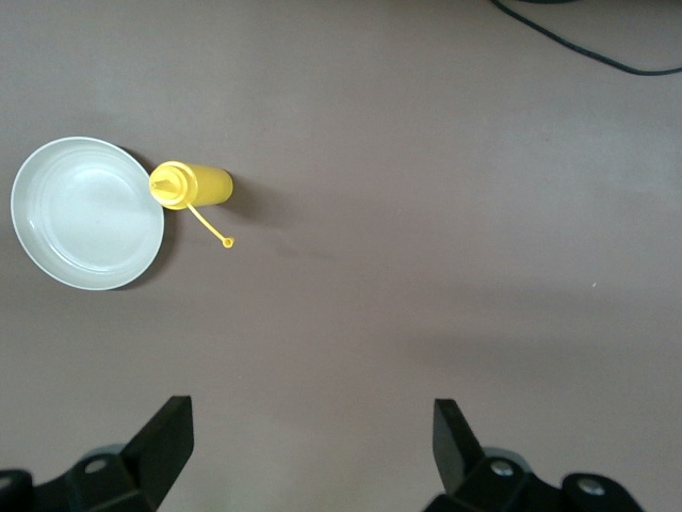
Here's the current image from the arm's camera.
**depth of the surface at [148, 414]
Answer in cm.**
60.9 centimetres

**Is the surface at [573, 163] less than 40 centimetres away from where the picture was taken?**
nope

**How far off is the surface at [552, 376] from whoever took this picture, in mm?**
588 millimetres

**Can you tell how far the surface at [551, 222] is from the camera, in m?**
0.547 metres

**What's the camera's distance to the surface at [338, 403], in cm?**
60.1 centimetres

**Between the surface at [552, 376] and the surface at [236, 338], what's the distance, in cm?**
45.6 centimetres

